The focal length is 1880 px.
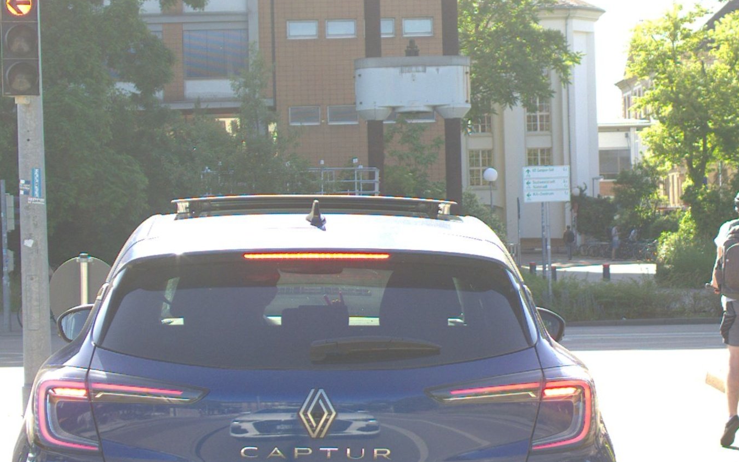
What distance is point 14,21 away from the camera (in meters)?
51.8

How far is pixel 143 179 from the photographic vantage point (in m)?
53.9

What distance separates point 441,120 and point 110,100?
16.9 metres

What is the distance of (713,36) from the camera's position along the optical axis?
70716mm

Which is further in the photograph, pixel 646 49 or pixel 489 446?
pixel 646 49

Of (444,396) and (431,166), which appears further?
(431,166)

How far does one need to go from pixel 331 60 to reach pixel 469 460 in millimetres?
75106

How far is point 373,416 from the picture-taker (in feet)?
15.9

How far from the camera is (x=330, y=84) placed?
261ft

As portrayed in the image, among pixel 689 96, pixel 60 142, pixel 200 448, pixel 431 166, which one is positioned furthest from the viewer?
pixel 689 96

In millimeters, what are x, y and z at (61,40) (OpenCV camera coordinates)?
(-8885, -5461, 54526)

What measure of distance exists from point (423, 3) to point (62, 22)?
2797cm

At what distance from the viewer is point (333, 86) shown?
79.6 meters

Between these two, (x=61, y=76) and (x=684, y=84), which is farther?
(x=684, y=84)

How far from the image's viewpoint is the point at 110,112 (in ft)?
174

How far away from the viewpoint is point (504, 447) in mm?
4922

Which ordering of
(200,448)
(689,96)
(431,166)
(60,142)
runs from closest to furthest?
(200,448) < (60,142) < (431,166) < (689,96)

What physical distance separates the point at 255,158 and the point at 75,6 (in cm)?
1525

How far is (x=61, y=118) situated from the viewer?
172 feet

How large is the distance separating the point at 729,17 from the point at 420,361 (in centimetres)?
6579

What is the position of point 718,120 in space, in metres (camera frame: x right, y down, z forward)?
(14.16, -4.48, 76.39)

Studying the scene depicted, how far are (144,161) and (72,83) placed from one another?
328 cm

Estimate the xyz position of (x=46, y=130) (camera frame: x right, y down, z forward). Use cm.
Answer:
(-898, -278, 5247)
